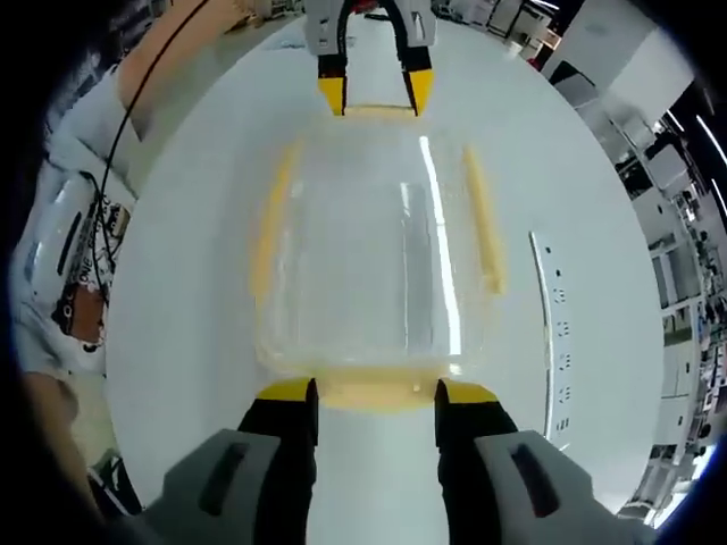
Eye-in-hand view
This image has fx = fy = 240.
Where in the image do you see any box, and how far from the camera (in m)?
<369, 250>, 0.227 m
Looking at this photo, what's the depth of pixel <512, 293>?
0.232 m.
Do you see a power strip anywhere?
Yep.
